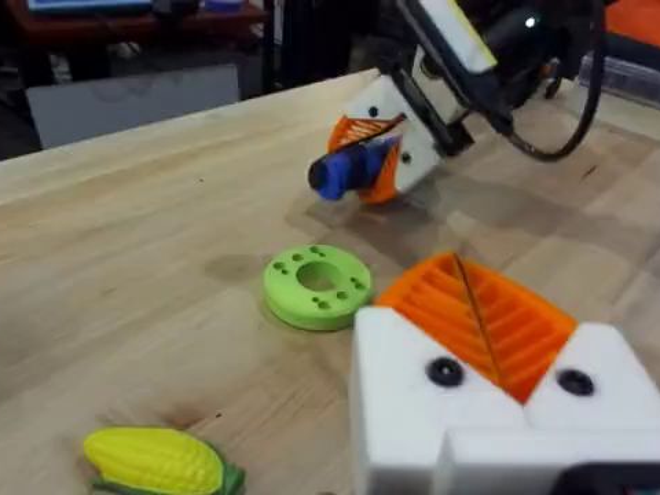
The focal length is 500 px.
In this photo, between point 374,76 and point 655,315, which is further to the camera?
point 374,76

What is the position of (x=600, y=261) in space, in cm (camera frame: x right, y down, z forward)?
(26.9, 1.4, 49.6)

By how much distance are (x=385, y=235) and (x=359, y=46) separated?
2.085 meters

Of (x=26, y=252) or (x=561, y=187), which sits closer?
(x=26, y=252)

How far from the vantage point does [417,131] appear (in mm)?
458

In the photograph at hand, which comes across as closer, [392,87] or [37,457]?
[37,457]

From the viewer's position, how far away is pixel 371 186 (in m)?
0.504

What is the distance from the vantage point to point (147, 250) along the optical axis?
1.464 ft

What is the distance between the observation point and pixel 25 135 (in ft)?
7.196

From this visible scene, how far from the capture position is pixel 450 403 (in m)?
0.108

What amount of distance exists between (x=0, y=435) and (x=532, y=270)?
17.18 inches

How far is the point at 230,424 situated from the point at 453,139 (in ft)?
0.995

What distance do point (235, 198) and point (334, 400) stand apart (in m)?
0.263

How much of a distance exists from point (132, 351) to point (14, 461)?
0.094 m

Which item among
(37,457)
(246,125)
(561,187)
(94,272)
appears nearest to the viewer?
(37,457)

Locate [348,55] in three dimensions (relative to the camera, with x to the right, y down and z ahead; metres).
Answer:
(0.089, -0.919, 2.411)

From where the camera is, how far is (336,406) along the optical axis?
33.5 centimetres

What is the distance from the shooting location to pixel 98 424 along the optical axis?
12.21 inches

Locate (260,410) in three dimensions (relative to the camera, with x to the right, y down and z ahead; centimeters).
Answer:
(-4.6, 10.7, 32.8)

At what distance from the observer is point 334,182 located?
1.518 ft

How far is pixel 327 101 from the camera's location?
0.764 meters

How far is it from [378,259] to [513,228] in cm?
16.3

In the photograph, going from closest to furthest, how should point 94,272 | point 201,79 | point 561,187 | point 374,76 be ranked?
point 94,272
point 561,187
point 374,76
point 201,79
